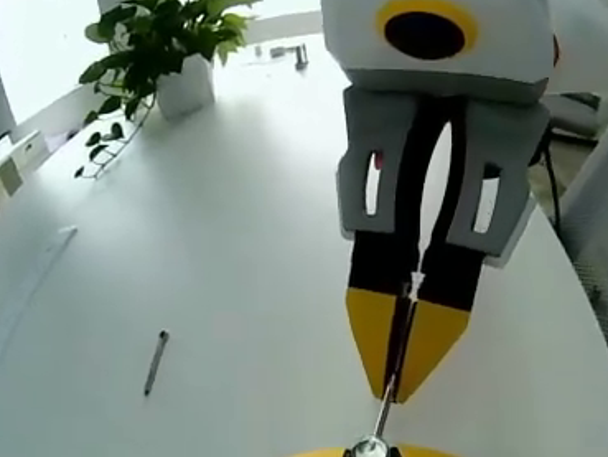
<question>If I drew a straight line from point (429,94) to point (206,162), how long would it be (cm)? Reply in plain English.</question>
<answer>As the crow flies, point (429,94) to point (206,162) is 39.3 centimeters.</answer>
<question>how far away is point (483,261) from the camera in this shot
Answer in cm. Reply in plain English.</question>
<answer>Along the camera's viewing axis, point (483,261) is 11.4 centimeters out.</answer>
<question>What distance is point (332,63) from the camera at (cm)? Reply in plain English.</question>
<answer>From the lens, point (332,63) is about 88.8 centimeters away.</answer>
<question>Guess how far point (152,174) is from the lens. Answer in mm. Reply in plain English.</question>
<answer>Point (152,174) has a depth from the camera of 490 millimeters.</answer>
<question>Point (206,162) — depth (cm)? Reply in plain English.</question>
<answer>The distance from the camera to point (206,162) is 47.0 centimeters.</answer>
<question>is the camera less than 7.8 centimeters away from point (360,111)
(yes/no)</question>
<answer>no</answer>
